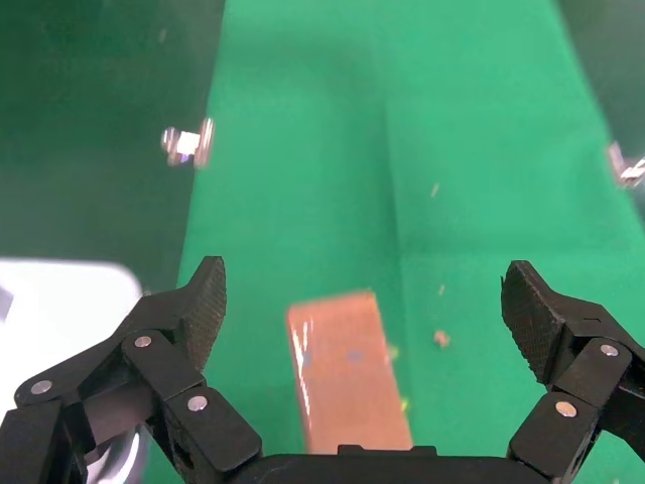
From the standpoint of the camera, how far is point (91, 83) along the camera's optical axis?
0.681 metres

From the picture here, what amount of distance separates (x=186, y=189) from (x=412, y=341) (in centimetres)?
34.0

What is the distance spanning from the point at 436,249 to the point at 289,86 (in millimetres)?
328

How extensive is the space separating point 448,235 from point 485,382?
0.555ft

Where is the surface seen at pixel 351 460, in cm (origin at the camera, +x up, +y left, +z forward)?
(-3.5, -0.5, 7.0)

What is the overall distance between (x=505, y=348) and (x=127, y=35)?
2.391 feet

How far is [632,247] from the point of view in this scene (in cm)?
49.3

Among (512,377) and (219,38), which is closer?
(512,377)

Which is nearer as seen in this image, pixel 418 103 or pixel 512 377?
pixel 512 377

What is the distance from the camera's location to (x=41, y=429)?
7.9 centimetres

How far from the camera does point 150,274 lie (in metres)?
0.523

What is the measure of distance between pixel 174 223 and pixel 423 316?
0.321 meters

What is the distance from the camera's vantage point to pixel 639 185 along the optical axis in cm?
53.4

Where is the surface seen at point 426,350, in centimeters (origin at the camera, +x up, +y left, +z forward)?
(-11.3, -10.9, 45.4)

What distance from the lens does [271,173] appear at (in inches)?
22.59

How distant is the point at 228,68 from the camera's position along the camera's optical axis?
2.199 ft

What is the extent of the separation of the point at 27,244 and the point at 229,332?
293 millimetres

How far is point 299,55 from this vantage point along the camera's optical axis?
0.674 metres

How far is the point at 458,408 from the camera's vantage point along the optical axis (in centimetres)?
42.5

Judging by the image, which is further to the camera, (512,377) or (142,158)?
(142,158)

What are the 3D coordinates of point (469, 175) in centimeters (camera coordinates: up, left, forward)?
(8.4, -18.6, 55.2)
